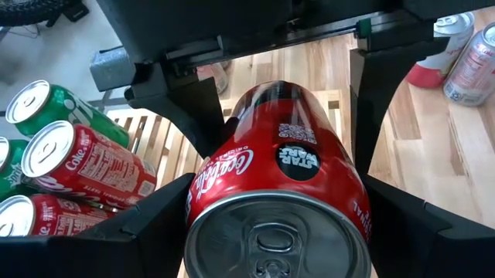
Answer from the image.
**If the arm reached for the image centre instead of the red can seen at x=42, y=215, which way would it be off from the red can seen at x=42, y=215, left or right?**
Right

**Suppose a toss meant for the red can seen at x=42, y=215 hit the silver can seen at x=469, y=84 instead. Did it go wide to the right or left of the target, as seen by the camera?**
Right

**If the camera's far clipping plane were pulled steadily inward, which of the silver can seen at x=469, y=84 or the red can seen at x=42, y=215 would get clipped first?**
The silver can

